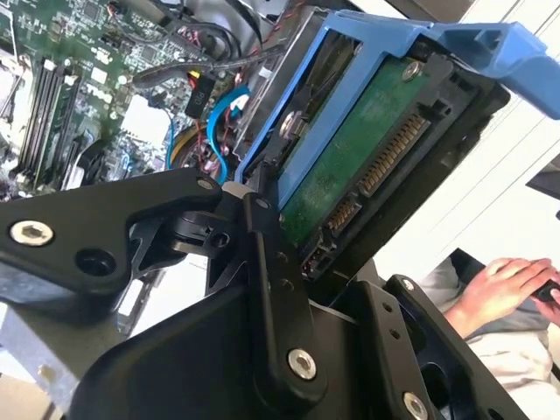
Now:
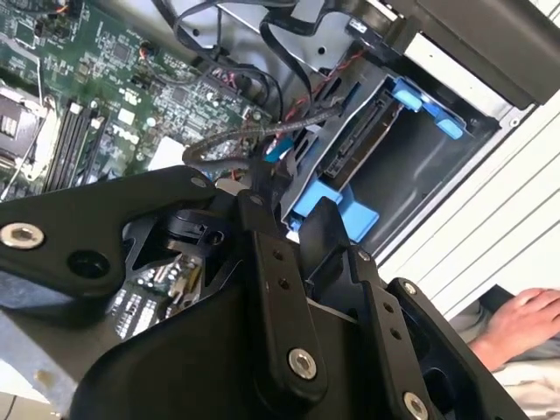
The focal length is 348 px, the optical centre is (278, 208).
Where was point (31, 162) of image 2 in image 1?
[9, 121]
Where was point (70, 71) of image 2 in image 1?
[43, 30]
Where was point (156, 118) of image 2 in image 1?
[127, 77]
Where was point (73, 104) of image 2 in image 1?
[46, 61]
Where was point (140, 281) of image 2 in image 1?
hidden
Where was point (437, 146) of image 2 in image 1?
hidden
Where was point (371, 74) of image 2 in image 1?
[307, 13]
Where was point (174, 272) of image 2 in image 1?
hidden
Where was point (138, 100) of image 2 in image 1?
[110, 59]
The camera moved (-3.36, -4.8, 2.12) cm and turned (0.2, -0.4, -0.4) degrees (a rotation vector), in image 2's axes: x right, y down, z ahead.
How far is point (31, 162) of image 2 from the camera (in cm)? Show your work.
Same point in image 1: (9, 121)
Lens distortion: small
With the camera's turn undone = (9, 121) rotated by (-0.2, 0.4, 0.4) degrees = (14, 121)
Shift in y = 121 - 162 = -41 px
Pixels from centre = 121 - 208 = -87 px
Depth = (focal length × move down - pixels from centre × move ahead) / shift = (348 × (-4.8) - (-87) × 2.12) / (-41) = (-1670.4 - (-184.44)) / (-41) = -1485.96 / (-41) = 36.2 cm
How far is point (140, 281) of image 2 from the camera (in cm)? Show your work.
Same point in image 1: hidden, so can't triangulate
Depth by eye ≈ 43.7 cm
